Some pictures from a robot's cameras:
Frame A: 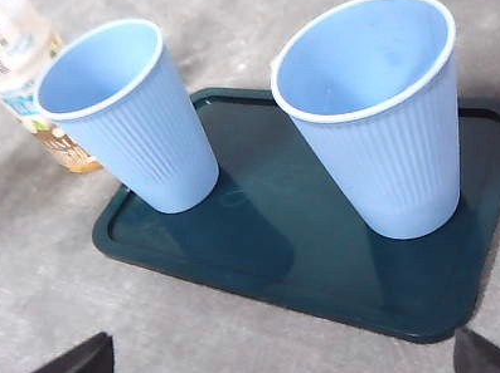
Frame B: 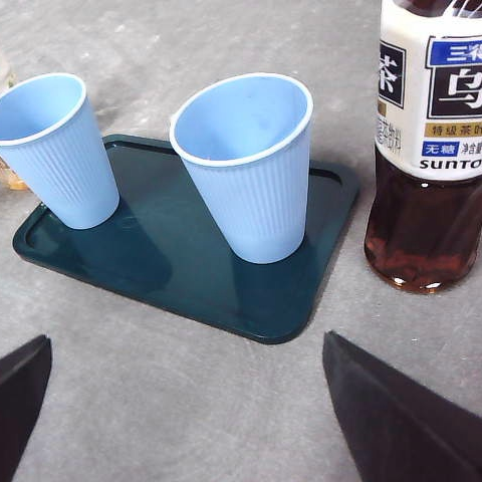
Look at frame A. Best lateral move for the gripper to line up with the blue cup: left.
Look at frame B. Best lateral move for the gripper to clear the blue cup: right.
